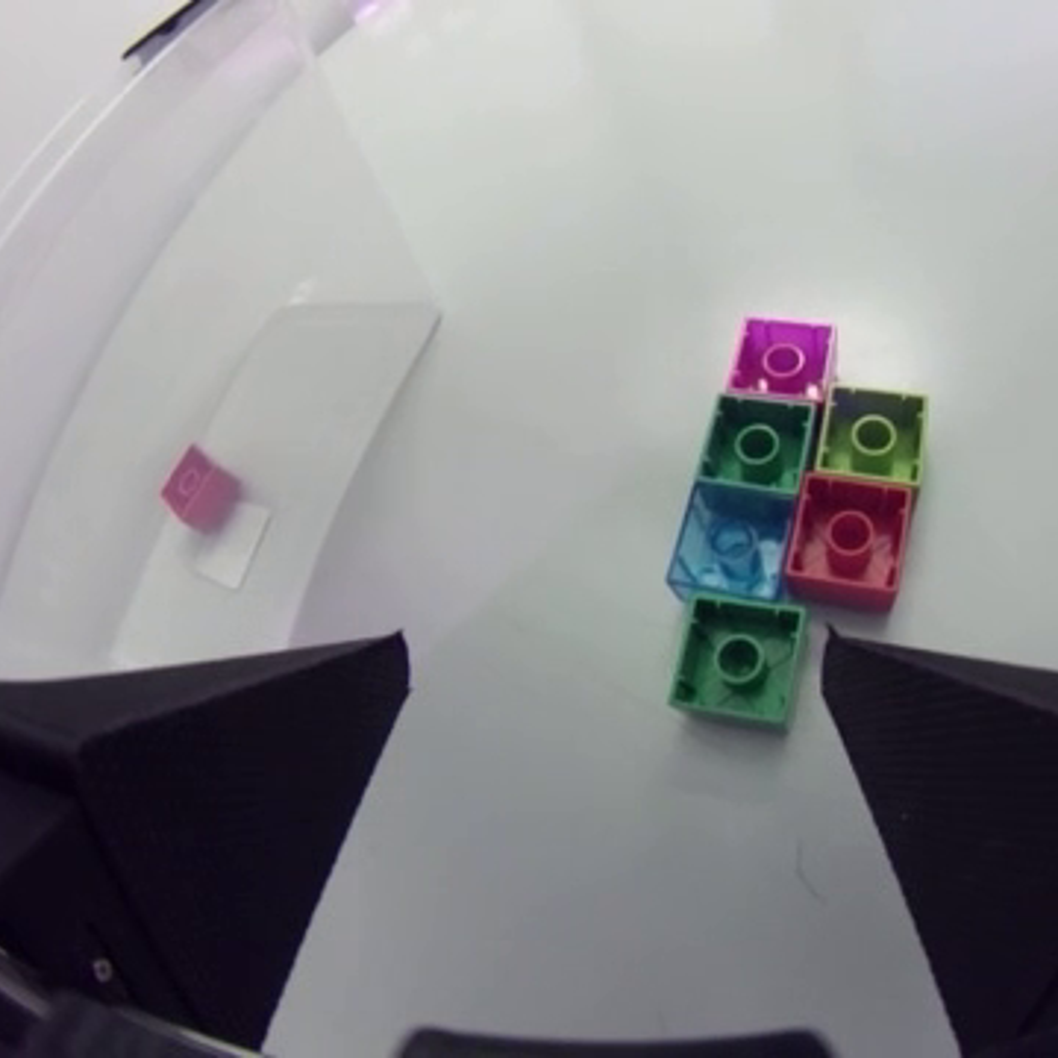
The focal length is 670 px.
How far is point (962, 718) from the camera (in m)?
0.065
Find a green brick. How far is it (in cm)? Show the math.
Location: (742, 642)
Edges: (679, 651), (799, 668)
Apparent span = sqrt((799 - 679)^2 + (668 - 651)^2) = 121 px
True span: about 3.3 cm
Distance = focal length * true span / apparent span = 670 * 3.3 / 121 = 18.3 cm
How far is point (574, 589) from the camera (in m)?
0.216
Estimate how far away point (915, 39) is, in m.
0.311
